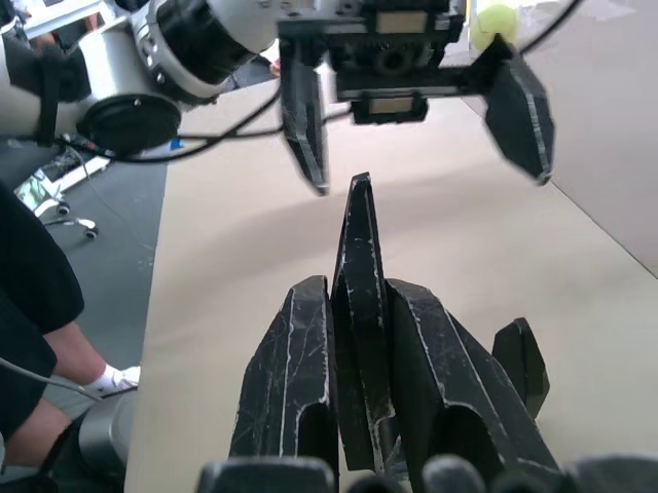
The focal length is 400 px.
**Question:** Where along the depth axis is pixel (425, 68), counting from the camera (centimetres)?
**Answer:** 17.1 centimetres

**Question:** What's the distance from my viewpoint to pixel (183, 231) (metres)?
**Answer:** 0.425 metres

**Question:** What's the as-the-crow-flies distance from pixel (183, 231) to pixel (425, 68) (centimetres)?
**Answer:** 32.7 centimetres

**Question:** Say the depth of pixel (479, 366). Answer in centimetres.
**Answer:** 6.5 centimetres

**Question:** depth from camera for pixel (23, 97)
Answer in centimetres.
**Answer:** 24.9 centimetres

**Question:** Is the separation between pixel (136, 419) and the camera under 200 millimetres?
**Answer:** no

